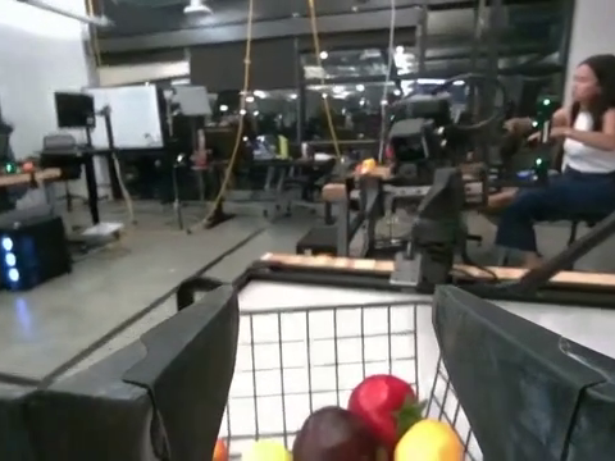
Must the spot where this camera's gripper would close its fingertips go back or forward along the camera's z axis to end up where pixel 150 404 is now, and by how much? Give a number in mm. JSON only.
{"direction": "back", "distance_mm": 53}

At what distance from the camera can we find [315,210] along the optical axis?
16.139ft

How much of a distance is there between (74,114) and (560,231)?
12.952 feet

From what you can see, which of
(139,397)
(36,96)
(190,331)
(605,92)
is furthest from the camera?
(36,96)

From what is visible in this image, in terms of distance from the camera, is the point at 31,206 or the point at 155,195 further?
the point at 155,195

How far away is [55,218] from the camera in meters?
3.058

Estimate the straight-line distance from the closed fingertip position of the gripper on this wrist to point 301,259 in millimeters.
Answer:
847

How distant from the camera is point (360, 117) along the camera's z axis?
14.424 ft

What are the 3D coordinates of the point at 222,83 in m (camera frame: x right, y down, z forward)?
(-0.947, -1.625, 4.583)

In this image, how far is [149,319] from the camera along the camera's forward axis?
7.994 feet

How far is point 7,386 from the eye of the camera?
5.940ft

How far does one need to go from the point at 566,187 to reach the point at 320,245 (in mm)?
1404

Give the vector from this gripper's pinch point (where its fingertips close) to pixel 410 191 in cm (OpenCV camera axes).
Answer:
(12.3, -7.0, 42.3)

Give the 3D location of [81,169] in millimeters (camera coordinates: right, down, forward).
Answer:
(-2065, -556, 3724)

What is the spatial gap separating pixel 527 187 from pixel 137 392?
269.1cm

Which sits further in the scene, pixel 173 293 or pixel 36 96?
pixel 36 96

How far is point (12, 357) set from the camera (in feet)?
6.707

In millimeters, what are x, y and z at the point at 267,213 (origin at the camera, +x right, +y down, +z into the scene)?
(-485, -206, 4958)

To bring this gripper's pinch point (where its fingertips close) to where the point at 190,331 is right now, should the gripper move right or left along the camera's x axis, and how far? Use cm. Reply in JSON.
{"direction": "left", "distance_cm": 2.9}

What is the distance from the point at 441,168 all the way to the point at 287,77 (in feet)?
13.859

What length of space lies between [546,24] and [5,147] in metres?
5.059

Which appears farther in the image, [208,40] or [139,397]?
[208,40]

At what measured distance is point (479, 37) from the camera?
13.758ft

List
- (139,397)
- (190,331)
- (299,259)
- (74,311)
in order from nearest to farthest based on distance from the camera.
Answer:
(139,397) < (190,331) < (299,259) < (74,311)

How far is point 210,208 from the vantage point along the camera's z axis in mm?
4688

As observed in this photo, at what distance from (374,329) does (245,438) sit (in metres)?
0.286

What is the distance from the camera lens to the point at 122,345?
7.115ft
